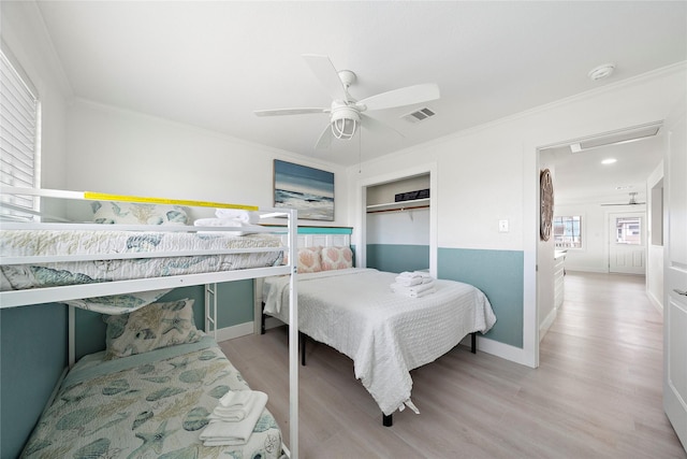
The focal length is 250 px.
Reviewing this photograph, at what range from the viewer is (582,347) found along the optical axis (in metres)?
2.66

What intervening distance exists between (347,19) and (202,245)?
1.39m

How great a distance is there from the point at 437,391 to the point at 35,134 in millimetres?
3232

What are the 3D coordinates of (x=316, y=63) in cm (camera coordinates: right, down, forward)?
(-14, -85, 130)

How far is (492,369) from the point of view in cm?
228

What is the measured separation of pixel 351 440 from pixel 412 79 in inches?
96.3

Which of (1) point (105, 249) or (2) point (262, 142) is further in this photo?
(2) point (262, 142)

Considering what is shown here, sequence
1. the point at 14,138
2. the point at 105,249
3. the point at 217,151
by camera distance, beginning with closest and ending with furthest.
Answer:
the point at 105,249 → the point at 14,138 → the point at 217,151

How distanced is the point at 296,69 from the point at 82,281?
66.1 inches

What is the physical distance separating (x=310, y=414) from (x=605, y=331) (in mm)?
3689

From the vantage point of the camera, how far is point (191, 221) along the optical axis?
2.69m

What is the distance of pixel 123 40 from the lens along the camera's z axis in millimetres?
1519

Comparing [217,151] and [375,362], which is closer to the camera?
[375,362]

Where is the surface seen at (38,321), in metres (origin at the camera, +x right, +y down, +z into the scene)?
(-1.64, 0.49, 1.35)

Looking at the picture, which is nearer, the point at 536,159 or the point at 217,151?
the point at 536,159

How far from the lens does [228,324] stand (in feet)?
9.53

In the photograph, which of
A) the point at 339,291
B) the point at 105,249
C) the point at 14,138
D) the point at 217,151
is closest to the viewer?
the point at 105,249

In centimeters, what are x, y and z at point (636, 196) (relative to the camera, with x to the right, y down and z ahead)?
(777, -88, 671)

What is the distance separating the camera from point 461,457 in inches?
54.5

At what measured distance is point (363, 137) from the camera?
9.91 feet

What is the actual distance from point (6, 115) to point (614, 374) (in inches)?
174

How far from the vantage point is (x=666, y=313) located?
171 cm

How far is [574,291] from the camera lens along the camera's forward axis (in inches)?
203
